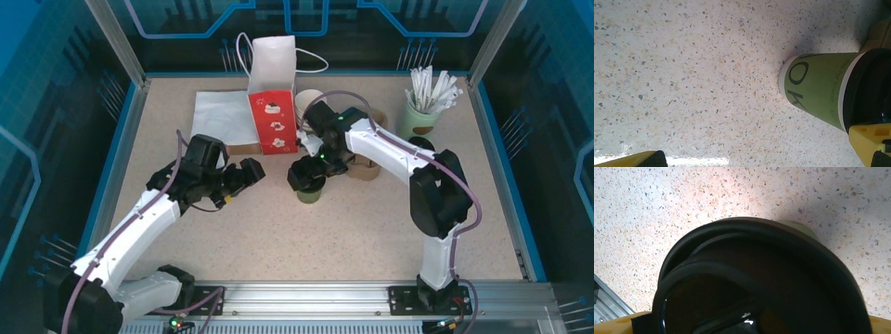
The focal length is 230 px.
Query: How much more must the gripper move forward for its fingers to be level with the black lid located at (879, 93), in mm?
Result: 83 millimetres
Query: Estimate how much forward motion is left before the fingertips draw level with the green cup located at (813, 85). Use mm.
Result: 127 millimetres
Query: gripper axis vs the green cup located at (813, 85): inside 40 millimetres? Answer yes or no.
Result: no
